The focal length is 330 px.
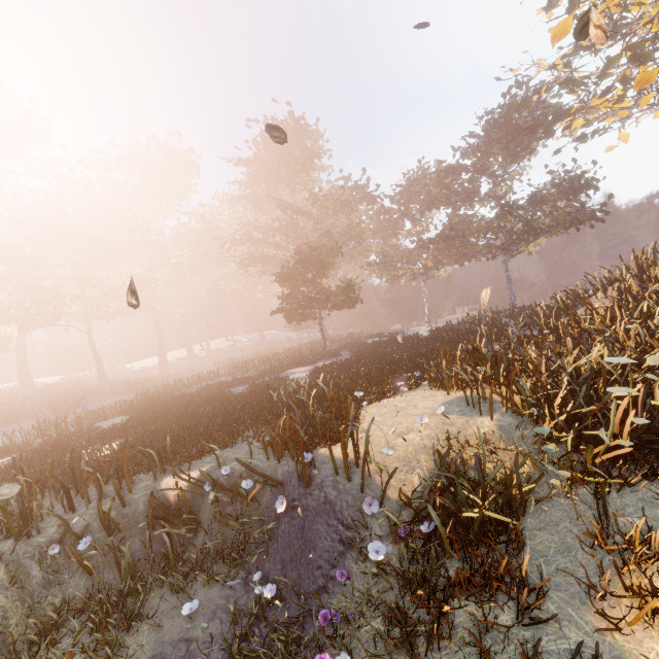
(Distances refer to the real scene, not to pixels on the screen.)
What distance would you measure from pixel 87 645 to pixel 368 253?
40.2 meters

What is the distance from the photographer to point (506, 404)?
7168 mm

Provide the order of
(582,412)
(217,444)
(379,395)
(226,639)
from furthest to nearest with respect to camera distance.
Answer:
(379,395) → (217,444) → (582,412) → (226,639)

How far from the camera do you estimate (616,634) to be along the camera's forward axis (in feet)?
10.3

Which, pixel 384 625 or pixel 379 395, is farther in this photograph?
pixel 379 395

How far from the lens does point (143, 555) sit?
657cm

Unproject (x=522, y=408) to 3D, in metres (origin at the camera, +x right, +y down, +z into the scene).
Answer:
(4.10, 1.67, 6.99)

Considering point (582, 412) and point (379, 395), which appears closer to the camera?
point (582, 412)

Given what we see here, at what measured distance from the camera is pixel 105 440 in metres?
13.8

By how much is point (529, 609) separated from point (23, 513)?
8465 mm

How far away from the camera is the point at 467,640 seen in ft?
11.0

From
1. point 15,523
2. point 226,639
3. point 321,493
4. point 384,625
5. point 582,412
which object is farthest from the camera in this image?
point 15,523

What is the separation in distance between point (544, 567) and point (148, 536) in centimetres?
706

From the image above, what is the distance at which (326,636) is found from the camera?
3924 mm

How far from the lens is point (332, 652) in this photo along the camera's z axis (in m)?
3.83

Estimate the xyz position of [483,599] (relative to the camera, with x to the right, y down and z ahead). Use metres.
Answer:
(1.74, 3.05, 3.72)

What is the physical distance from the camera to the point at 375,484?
568cm

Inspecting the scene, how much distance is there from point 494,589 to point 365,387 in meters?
8.16

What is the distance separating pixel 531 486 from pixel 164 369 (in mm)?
55580

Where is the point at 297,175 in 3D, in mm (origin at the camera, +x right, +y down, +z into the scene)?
(-3728, -17695, 37875)

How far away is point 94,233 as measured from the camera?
4044 cm

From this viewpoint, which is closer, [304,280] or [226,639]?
[226,639]

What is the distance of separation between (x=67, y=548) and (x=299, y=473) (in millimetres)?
4680
